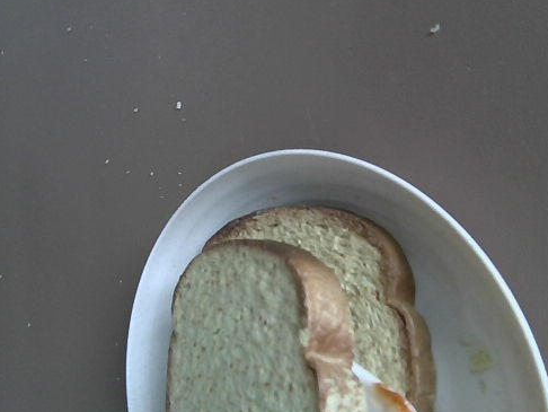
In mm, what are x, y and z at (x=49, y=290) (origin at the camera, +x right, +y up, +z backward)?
(-165, -62, -381)

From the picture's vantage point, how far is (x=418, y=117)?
207 millimetres

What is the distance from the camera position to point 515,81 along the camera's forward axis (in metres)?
0.184

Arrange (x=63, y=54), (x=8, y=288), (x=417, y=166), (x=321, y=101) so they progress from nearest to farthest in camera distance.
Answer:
(x=417, y=166) < (x=321, y=101) < (x=63, y=54) < (x=8, y=288)

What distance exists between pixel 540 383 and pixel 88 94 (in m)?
0.319

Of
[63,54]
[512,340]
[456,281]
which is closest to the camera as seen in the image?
[512,340]

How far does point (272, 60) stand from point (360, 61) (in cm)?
5.0

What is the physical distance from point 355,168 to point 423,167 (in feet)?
0.100

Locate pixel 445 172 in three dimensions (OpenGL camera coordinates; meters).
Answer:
(0.065, 0.013, -0.199)

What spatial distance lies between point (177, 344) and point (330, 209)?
0.082 metres

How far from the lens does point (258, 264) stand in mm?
173

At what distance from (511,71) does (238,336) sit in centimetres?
13.3

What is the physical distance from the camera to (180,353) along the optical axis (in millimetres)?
203

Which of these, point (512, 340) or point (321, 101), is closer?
point (512, 340)

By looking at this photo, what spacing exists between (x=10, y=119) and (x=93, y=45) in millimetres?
128

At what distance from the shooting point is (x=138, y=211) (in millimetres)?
317

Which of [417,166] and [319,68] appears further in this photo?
[319,68]

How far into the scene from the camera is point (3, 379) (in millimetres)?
420

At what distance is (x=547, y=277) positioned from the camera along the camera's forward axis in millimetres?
174

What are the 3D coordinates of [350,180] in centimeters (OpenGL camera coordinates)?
(2.9, 1.0, -20.0)

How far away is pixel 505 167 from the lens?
18.5 cm

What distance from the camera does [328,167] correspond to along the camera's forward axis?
0.203m

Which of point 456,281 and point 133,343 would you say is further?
point 133,343
